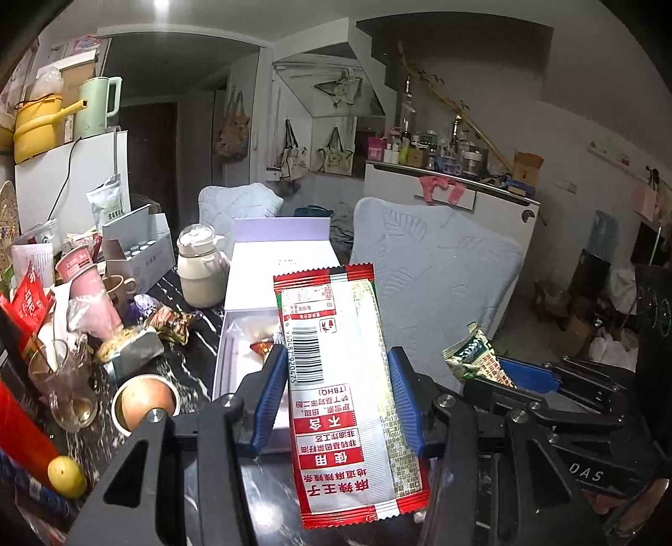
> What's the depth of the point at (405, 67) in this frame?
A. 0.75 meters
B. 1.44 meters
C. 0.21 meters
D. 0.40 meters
B
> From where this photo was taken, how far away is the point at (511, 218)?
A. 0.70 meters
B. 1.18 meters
B
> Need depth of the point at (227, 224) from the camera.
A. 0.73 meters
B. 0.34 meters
A
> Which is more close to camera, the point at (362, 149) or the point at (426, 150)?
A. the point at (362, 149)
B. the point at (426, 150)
B
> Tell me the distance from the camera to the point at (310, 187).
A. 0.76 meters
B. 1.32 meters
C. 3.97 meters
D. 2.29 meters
D
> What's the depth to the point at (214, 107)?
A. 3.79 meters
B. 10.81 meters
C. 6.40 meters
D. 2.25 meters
D
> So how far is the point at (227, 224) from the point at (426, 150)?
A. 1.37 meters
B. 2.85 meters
A
